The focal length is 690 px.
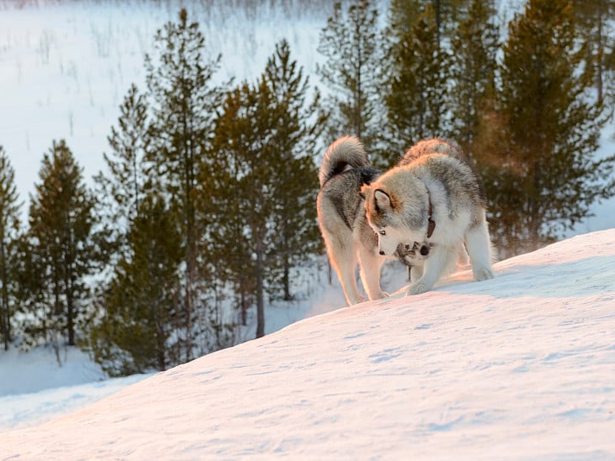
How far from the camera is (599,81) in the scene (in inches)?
1772

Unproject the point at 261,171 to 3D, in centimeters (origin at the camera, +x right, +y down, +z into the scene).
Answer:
(-180, -230, 2688)

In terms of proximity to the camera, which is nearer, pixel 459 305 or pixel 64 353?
pixel 459 305

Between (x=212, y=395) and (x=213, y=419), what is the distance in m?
0.71

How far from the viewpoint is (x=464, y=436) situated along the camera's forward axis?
10.9 ft

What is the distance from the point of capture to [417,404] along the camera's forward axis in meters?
3.81

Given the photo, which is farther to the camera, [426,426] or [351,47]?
[351,47]

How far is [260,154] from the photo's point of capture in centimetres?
2747

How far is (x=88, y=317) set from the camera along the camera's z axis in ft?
118

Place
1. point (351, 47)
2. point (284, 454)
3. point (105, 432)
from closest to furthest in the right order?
point (284, 454) → point (105, 432) → point (351, 47)

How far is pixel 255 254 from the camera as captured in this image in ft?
98.7

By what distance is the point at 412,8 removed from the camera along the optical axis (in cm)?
3720

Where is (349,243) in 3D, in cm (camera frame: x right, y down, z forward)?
(54, 17, 897)

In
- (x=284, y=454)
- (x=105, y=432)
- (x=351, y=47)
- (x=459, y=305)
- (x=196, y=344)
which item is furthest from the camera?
(x=351, y=47)

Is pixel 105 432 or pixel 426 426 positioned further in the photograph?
pixel 105 432

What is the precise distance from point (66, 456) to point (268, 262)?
78.5ft

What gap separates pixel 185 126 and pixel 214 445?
2947 centimetres

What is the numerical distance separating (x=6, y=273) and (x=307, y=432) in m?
33.8

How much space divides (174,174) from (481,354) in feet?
98.1

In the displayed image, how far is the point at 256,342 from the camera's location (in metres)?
7.02

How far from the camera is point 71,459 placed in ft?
13.4

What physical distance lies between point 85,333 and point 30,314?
26.7 feet

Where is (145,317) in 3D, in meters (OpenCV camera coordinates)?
(-6.29, 3.37, 26.84)
